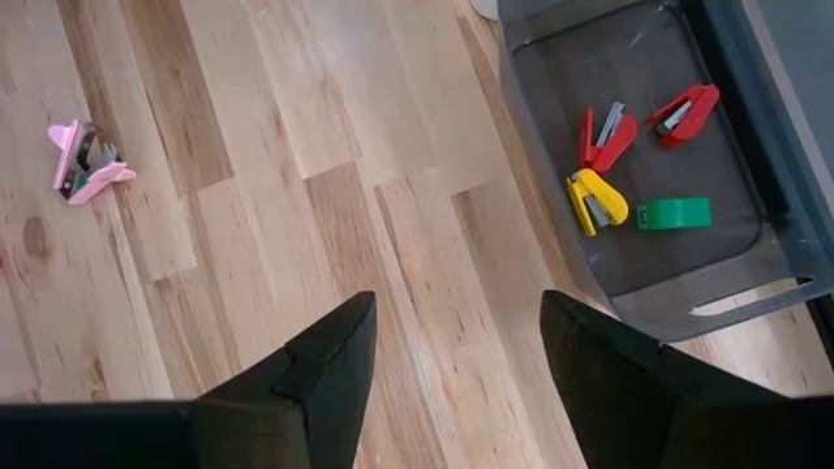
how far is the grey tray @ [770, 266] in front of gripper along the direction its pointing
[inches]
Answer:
About 5.4 in.
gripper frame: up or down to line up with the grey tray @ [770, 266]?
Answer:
Down.
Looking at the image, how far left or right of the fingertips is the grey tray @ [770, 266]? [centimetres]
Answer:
Right 20.2 cm.
